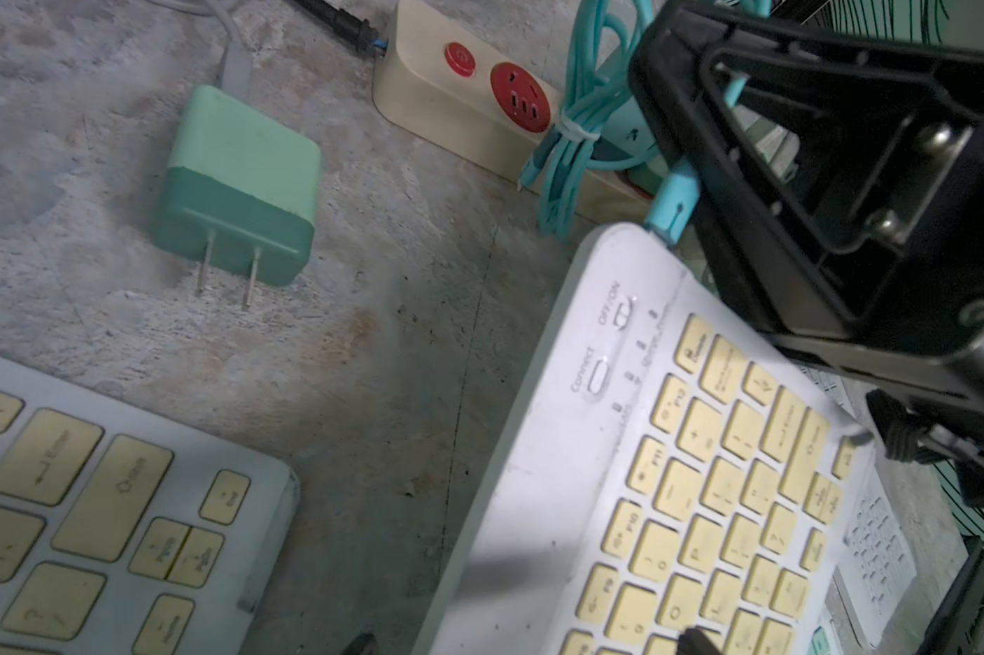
(1) With image x growing to the right, if the target is the smooth cream power strip seen at (446, 103) and the gripper is at the teal connector seen at (670, 200), is the error (target x minus gripper x) negative or positive? Return JSON.
Solution: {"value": "negative"}
(2) Which of the smooth cream power strip seen at (446, 103) or the teal connector seen at (670, 200) could be slid right, as the camera sees it, without getting any closer to the other? Return JSON.
Solution: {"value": "the teal connector"}
(3) Is `depth(the teal connector seen at (670, 200)) - depth(the smooth cream power strip seen at (446, 103))` negative or positive? Return JSON.
Solution: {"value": "negative"}
(4) Would the smooth cream power strip seen at (446, 103) need a longer hook than the teal connector seen at (670, 200) to pull it in to the camera? Return JSON.
Solution: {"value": "yes"}
